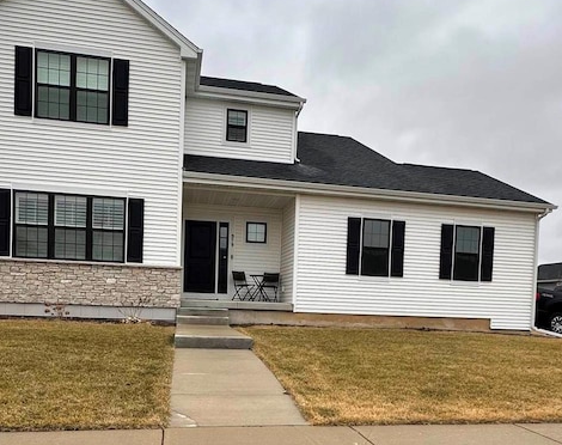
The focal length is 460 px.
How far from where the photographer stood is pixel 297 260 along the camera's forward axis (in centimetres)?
1140

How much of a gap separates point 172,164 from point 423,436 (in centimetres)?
800

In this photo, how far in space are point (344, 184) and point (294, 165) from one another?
1718mm

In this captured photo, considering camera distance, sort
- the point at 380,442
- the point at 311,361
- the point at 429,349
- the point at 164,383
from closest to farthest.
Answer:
the point at 380,442 → the point at 164,383 → the point at 311,361 → the point at 429,349

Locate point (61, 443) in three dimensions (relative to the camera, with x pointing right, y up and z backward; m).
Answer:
(-1.69, -1.69, -3.58)

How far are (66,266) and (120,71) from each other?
449 centimetres

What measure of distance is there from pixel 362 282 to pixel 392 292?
855 millimetres

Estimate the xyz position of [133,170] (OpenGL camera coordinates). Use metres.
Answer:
(-3.35, 1.18, -10.22)

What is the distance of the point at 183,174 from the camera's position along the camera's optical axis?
10.5 metres

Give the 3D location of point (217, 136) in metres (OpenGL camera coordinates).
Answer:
(-1.73, 2.32, -12.21)

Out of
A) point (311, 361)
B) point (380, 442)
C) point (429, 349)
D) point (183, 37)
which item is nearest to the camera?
point (380, 442)

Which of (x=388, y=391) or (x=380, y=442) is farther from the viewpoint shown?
(x=388, y=391)

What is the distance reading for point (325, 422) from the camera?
435 centimetres

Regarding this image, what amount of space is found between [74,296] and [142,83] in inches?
196

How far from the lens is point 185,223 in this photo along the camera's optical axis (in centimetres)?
1225

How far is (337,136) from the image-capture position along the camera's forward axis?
16.0 m

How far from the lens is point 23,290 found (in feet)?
32.0

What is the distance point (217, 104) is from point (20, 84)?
185 inches

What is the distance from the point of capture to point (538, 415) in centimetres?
493

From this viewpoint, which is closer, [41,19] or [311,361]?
[311,361]

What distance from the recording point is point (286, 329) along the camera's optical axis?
10261 mm

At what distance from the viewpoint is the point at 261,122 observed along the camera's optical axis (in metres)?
12.5
